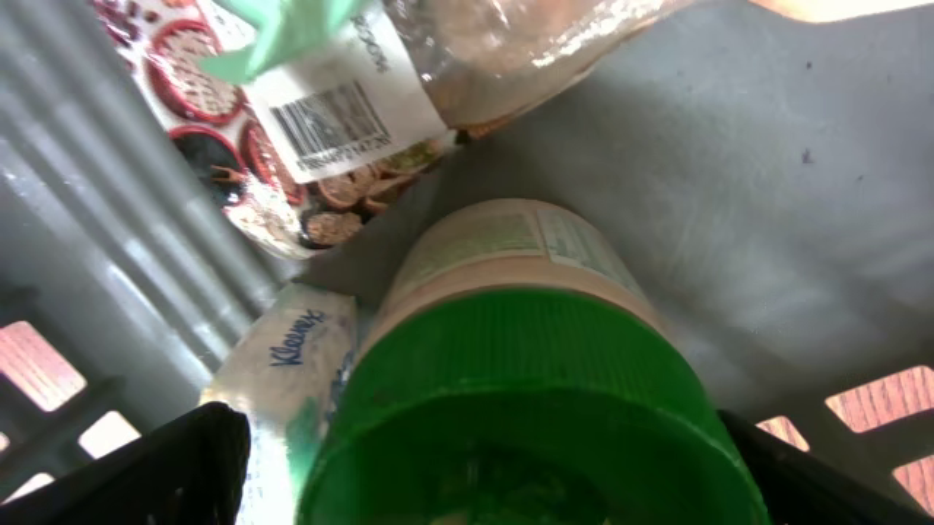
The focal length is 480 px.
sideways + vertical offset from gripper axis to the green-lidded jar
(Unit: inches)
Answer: Right 0.3 inches and up 1.3 inches.
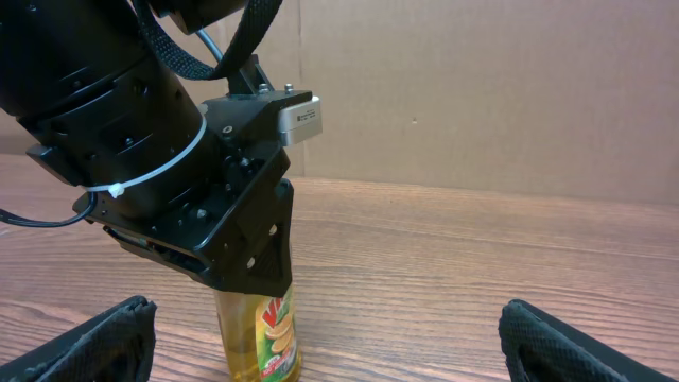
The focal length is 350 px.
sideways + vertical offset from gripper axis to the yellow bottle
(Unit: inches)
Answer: Left 2.0 inches and down 4.9 inches.
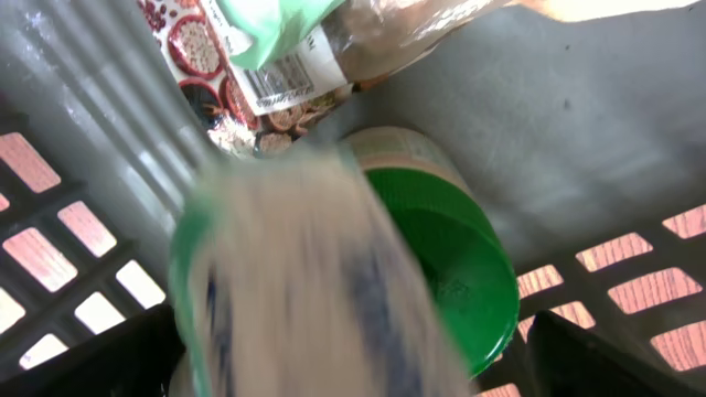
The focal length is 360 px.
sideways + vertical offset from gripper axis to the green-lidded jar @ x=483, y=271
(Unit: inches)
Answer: Right 1.3 inches and up 0.7 inches.
